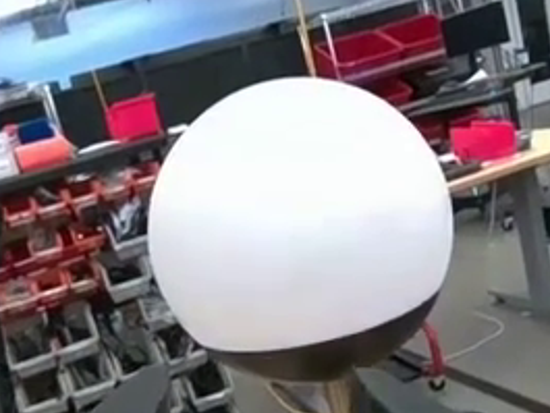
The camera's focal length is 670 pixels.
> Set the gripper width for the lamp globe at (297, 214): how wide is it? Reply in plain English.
The span of the lamp globe at (297, 214) from edge to edge is 7.4in.
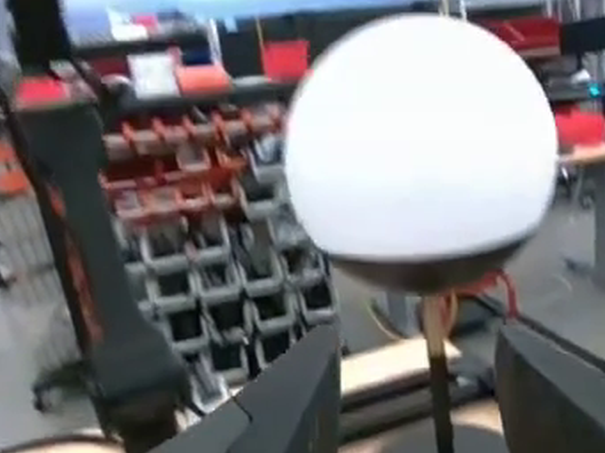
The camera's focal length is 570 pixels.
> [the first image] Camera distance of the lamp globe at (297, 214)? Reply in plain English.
Along the camera's viewing axis, the lamp globe at (297, 214) is 14.9in out.
